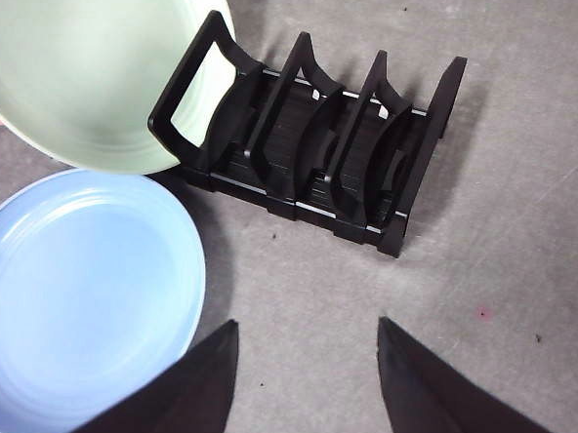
Relative to the jaws and in their own frame, the black rack near (279, 153) is two centimetres to the left, one centimetre up and twenty-two centimetres forward.
Measured sideways from the fingers, the position of the green plate near (81, 65) is sixteen centimetres to the left.
Along the tool axis, the green plate near (81, 65) sits beyond the tool tip by twenty-three centimetres.
